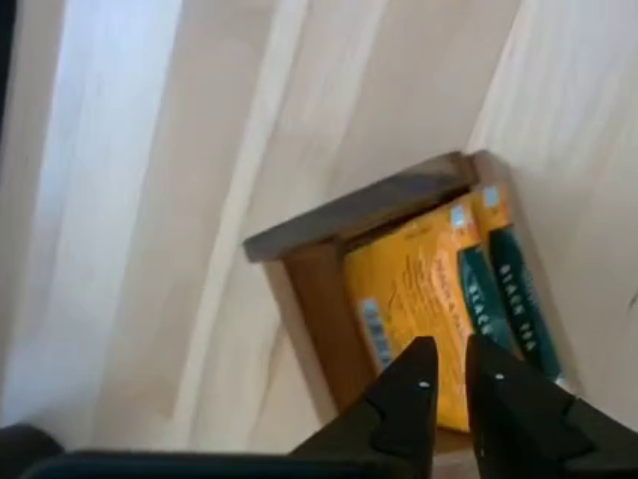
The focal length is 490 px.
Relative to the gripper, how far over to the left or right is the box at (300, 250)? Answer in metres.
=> left by 0.037
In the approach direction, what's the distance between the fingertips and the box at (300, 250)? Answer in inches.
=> 1.5
